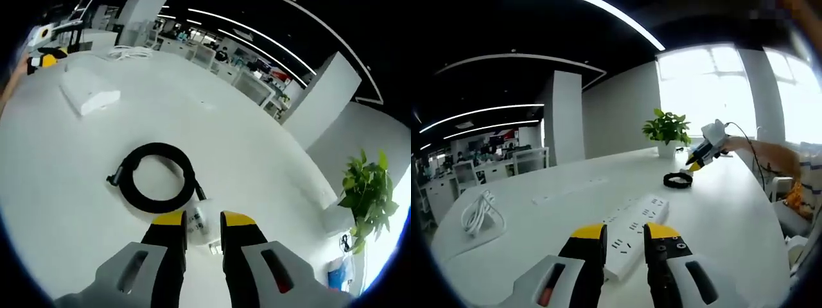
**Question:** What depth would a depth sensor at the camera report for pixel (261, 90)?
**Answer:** 1226 millimeters

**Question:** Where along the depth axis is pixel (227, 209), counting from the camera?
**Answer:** 199 millimeters

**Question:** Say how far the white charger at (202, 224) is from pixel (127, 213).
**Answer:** 85 millimeters

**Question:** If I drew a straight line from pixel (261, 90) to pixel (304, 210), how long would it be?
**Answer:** 1280 millimeters

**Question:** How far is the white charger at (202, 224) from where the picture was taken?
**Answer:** 121 millimeters

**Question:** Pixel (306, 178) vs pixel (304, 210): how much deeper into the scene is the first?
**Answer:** 177 millimeters

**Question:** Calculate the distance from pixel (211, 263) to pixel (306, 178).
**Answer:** 580 millimeters

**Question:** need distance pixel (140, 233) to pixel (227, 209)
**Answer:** 134 millimeters

